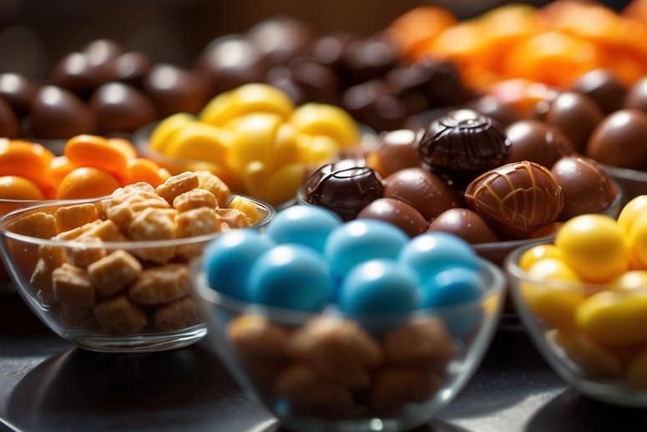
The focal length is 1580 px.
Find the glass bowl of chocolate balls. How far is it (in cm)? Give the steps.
Location: (469, 181)
Edges: (308, 181), (614, 185)
Size in the image = sqrt((614 - 308)^2 + (185 - 181)^2) = 306 px
Physical size ≈ 11.9 cm
Distance = focal length * physical size / size in the image = 1580 * 11.9 / 306 = 61.4 cm
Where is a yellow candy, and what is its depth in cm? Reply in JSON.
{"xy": [624, 317], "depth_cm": 50.4}
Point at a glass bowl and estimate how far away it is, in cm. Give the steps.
Location: (351, 358)
Edges: (220, 358), (482, 355)
Size in the image = sqrt((482 - 220)^2 + (358 - 355)^2) = 262 px
Physical size ≈ 8.2 cm
Distance = focal length * physical size / size in the image = 1580 * 8.2 / 262 = 49.5 cm
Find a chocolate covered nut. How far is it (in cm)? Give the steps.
Location: (517, 198)
Edges: (465, 195), (564, 200)
Size in the image = sqrt((564 - 465)^2 + (200 - 195)^2) = 99 px
Physical size ≈ 3.7 cm
Distance = focal length * physical size / size in the image = 1580 * 3.7 / 99 = 59.1 cm
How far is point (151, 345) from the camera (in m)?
0.591
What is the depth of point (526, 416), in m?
0.545
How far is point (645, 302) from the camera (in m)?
0.503
